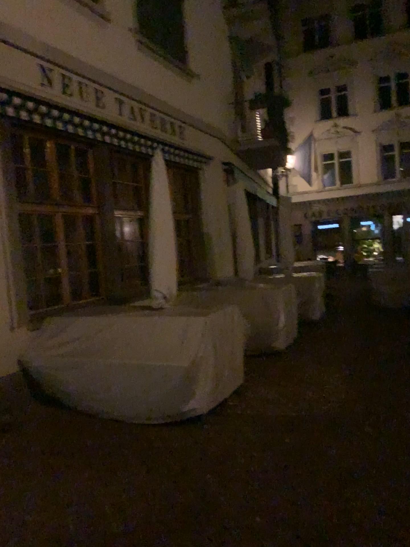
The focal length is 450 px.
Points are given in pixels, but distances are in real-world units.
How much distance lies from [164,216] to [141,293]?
0.98 metres

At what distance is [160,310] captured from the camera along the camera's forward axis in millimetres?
4230

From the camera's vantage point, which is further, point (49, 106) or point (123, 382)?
point (49, 106)

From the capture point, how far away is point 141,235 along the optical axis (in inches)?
169

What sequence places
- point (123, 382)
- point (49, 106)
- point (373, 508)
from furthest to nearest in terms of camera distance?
point (49, 106) > point (123, 382) > point (373, 508)

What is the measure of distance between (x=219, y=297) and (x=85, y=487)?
243 cm

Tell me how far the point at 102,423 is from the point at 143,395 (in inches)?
19.6

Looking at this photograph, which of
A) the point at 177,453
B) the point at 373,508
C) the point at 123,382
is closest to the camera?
the point at 373,508

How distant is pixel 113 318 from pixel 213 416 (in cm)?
129

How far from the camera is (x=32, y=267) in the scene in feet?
14.9

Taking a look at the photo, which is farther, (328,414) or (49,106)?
(49,106)

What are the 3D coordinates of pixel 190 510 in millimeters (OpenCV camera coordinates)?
(-80, 1395, 2607)

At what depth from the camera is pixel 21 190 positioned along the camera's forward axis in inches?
177

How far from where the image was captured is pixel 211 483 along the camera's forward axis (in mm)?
2902

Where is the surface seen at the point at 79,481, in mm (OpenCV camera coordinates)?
(-813, 1385, 2951)

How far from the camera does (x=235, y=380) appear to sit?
14.9 feet

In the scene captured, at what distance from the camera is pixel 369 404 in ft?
13.9

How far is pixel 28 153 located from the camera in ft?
14.9

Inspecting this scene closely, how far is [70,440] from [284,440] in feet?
5.47

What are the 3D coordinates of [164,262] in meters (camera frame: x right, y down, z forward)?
(-0.38, -0.05, 4.39)

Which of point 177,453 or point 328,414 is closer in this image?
point 177,453

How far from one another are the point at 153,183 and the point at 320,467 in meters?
2.73

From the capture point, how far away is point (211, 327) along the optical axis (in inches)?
158
